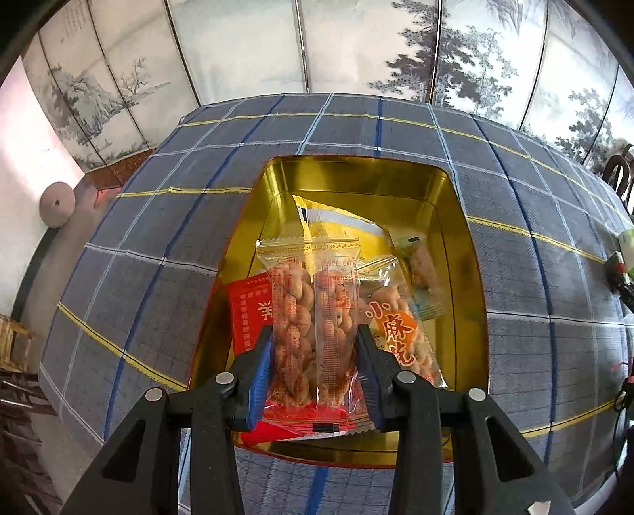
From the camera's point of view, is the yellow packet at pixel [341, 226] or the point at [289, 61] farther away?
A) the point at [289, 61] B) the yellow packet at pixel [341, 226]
A)
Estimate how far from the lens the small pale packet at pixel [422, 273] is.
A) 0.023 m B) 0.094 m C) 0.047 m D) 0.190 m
D)
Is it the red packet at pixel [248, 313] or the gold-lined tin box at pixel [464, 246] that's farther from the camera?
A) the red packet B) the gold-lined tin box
B)
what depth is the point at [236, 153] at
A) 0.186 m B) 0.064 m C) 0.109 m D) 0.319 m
D)
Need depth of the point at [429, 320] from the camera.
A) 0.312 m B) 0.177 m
B)
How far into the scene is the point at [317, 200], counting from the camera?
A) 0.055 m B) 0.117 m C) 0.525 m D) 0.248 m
D)
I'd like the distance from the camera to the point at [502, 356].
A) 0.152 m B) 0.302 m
A)
